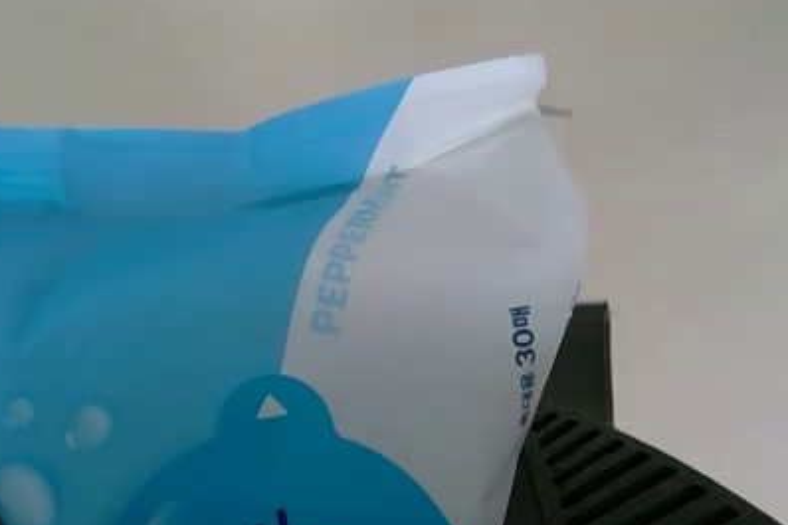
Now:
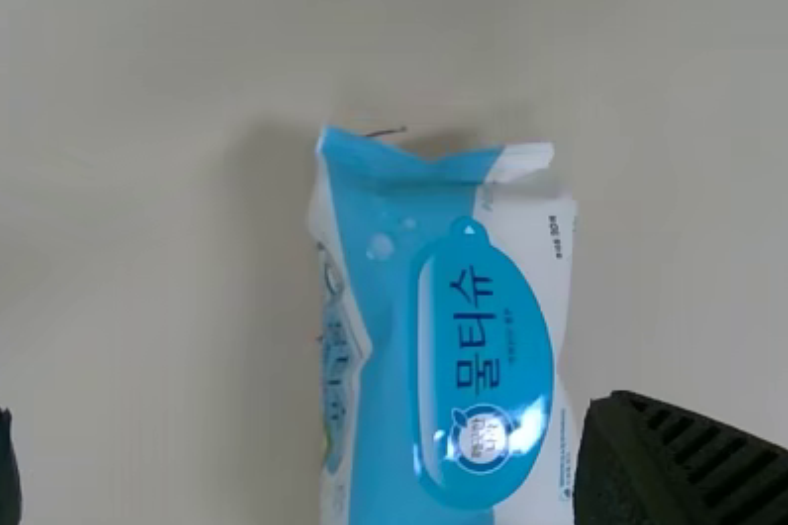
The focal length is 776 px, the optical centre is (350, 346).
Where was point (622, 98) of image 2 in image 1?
out of view
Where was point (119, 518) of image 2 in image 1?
hidden
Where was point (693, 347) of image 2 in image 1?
out of view
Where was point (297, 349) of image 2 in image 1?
hidden
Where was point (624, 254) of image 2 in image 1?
[774, 361]
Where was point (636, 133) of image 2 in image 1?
out of view
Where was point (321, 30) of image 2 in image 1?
out of view
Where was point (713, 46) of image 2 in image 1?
out of view
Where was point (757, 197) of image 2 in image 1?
out of view
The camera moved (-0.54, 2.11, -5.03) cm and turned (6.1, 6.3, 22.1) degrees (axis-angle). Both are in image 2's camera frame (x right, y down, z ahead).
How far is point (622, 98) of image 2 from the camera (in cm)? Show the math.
Same point in image 1: out of view, so can't triangulate
Depth ≈ 29.7 cm
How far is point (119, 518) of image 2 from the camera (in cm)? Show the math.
Same point in image 1: hidden, so can't triangulate
Depth ≈ 25.2 cm
